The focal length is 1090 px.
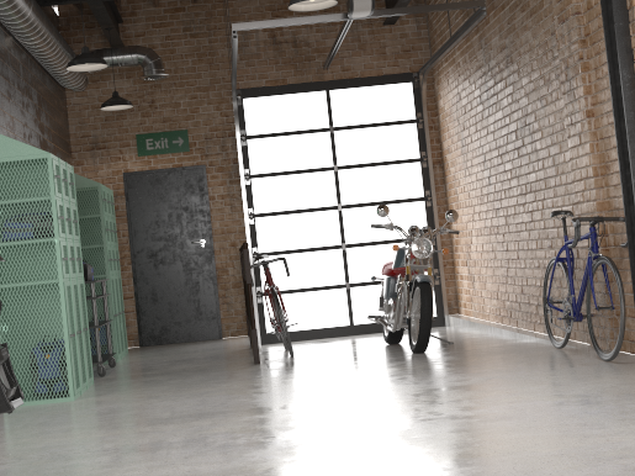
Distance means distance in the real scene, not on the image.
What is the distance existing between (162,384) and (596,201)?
356 cm

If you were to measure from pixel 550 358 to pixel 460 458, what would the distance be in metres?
3.43

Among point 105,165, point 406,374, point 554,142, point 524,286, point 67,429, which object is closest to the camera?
point 67,429

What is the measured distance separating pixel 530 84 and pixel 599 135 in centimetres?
163

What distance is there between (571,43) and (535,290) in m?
2.57

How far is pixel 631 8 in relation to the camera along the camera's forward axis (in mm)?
6960

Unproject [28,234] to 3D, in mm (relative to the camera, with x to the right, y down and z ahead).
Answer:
(-2132, -23, 7961)

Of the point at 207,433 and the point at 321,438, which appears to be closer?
the point at 321,438

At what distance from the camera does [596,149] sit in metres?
7.83

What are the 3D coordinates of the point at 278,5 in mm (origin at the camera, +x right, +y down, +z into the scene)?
(-481, -2820, 13202)

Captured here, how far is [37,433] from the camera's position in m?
6.44

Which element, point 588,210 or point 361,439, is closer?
point 361,439

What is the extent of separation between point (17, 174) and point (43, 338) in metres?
1.28

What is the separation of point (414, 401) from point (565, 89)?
3080mm

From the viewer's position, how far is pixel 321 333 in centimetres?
1316

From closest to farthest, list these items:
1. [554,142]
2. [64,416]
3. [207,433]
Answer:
1. [207,433]
2. [64,416]
3. [554,142]

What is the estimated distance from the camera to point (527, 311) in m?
10.2

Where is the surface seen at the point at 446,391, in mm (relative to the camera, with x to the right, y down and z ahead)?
(772, 919, 6615)

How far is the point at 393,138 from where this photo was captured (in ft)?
43.6

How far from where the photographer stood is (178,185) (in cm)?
1301

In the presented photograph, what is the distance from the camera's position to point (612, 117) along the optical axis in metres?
7.48

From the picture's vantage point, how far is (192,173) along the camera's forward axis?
13.0 metres

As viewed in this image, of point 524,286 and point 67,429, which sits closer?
point 67,429
